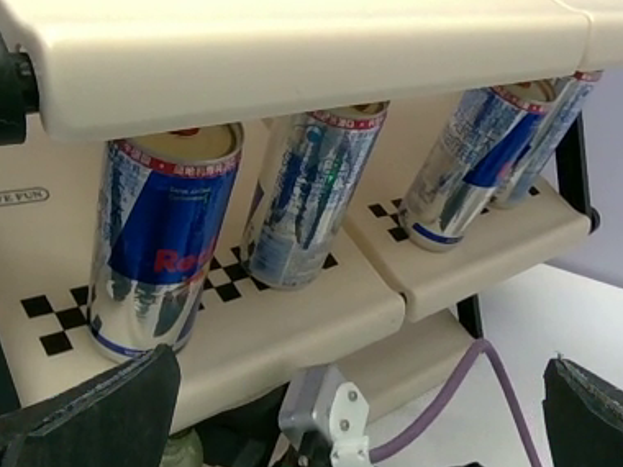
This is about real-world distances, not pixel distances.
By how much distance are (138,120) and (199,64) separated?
0.021 m

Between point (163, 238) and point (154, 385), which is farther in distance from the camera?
point (163, 238)

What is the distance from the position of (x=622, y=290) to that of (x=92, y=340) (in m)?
0.786

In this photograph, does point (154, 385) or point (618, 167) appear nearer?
point (154, 385)

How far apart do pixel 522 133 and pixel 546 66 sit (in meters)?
0.132

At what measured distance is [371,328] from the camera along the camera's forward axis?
0.405 m

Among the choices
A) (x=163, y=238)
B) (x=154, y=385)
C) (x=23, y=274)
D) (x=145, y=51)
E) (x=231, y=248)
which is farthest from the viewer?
(x=231, y=248)

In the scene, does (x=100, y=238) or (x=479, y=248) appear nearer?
(x=100, y=238)

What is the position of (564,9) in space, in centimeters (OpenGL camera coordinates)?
(11.2, 9.9, -28.0)

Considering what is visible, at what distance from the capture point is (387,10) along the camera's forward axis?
0.220m

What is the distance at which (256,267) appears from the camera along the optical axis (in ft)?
1.277

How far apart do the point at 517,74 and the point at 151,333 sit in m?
0.201

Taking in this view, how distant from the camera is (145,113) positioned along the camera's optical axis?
16.5 centimetres

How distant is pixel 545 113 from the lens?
393 mm

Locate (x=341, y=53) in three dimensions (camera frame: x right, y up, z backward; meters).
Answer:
(0.010, 0.054, -0.200)

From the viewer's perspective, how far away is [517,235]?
505 mm

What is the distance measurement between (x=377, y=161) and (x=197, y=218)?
26.5 centimetres

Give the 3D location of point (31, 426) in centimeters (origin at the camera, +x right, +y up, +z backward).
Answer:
(-4.2, -2.9, -9.9)

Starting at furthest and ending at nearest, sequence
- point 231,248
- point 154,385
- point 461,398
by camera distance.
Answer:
point 461,398 > point 231,248 > point 154,385

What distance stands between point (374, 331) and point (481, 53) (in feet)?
0.700

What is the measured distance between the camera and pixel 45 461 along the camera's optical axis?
0.311 feet

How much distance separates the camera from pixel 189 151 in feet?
0.831

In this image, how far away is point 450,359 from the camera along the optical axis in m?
0.671
